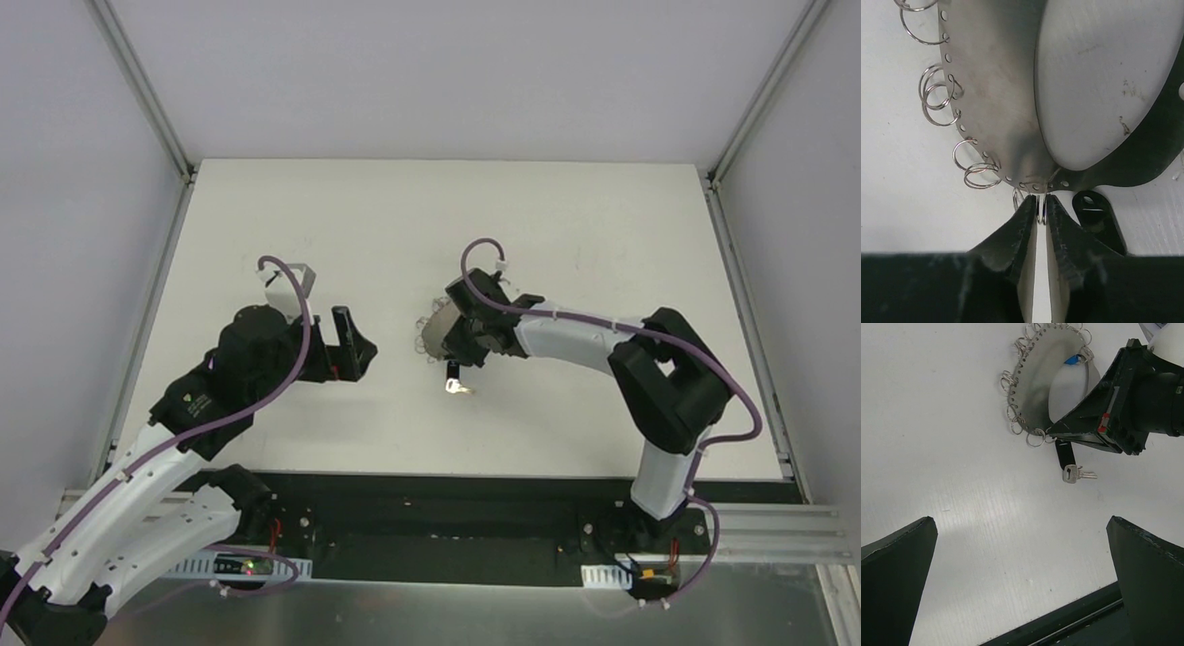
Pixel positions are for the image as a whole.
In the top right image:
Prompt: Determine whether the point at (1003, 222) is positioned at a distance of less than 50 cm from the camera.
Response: yep

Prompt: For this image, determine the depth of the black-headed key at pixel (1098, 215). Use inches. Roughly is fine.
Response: approx. 6 in

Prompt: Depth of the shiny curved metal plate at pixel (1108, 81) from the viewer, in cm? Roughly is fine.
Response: approx. 11 cm

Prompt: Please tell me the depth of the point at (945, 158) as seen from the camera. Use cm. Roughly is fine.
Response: approx. 20 cm

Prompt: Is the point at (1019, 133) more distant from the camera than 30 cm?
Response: nope

